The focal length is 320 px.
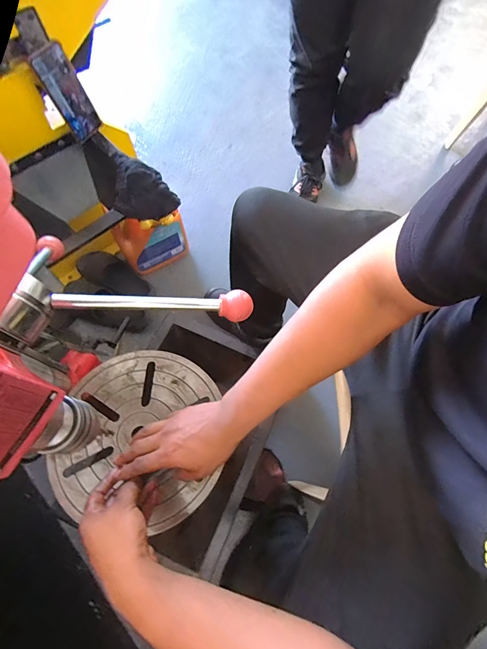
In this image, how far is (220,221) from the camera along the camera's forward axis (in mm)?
1161

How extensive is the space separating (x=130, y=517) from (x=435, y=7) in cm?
106.0

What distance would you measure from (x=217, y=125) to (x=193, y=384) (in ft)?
3.987

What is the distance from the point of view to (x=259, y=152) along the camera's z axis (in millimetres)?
1273

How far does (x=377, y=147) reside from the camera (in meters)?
1.241

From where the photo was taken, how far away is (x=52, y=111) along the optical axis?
0.737 metres

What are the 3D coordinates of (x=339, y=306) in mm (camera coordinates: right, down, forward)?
(95, -17, 311)

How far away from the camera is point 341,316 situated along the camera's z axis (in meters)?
0.315

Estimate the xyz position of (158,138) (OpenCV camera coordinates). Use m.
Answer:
(-0.335, -0.744, 1.313)

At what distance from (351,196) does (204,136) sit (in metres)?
0.637

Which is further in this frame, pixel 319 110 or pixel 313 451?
pixel 319 110

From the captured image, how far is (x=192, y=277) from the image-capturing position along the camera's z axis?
1099 millimetres

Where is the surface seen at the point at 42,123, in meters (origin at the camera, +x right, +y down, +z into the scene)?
(-0.447, -0.448, 0.745)

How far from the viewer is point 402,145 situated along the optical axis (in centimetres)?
128.8

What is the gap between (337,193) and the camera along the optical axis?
3.928 feet

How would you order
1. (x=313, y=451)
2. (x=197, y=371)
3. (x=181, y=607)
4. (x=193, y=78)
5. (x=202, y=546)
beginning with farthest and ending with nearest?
(x=193, y=78) → (x=313, y=451) → (x=202, y=546) → (x=197, y=371) → (x=181, y=607)

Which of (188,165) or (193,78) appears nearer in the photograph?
(188,165)

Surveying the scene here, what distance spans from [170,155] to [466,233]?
50.86 inches

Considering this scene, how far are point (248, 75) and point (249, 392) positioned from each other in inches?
65.82

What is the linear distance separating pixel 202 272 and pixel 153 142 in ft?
2.005

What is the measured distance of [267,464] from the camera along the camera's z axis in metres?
0.845

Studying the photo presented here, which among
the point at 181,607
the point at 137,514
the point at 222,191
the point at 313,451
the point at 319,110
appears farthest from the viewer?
the point at 222,191

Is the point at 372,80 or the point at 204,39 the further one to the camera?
the point at 204,39
